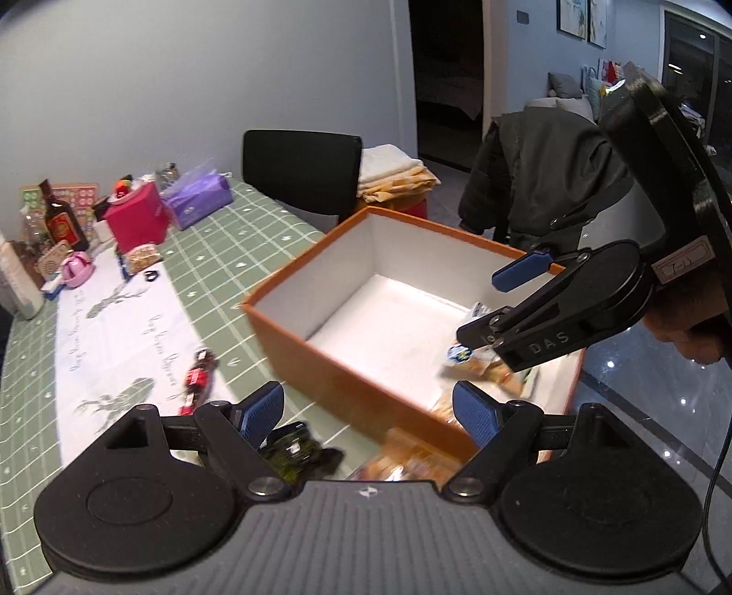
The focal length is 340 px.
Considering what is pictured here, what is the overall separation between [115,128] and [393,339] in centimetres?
93.1

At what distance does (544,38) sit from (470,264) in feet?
8.537

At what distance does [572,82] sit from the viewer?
208.1 centimetres

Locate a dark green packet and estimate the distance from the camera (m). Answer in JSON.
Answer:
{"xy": [298, 451], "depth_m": 0.293}

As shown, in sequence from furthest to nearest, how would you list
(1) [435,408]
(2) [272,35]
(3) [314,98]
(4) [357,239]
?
1. (3) [314,98]
2. (2) [272,35]
3. (4) [357,239]
4. (1) [435,408]

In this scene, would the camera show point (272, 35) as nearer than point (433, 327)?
No

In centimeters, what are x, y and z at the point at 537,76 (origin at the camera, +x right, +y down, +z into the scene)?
(126.0, -168.8, 186.2)

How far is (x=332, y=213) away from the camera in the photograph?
29.55 inches

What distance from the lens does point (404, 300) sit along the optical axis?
18.08 inches

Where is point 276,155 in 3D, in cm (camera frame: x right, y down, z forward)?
(-22.5, -37.2, 76.9)

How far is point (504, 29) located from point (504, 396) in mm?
2244

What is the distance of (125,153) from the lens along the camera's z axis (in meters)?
0.714

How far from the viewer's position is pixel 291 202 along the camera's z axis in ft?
2.736

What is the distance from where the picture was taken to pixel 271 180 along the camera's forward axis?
2.637 ft

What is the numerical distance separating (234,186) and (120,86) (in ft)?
1.575

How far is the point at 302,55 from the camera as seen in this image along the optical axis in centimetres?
89.7

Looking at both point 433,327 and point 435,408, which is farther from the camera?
point 433,327

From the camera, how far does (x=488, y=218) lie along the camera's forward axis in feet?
2.794
